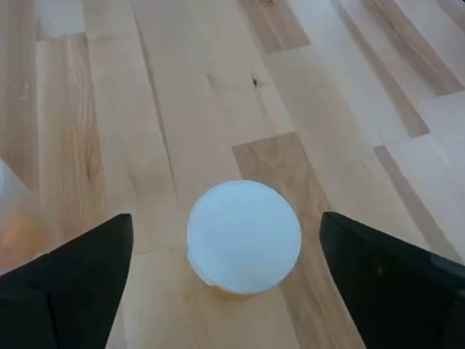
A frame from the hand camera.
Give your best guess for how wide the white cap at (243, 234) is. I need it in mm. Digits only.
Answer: 44
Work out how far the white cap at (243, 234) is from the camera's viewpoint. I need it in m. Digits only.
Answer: 0.128
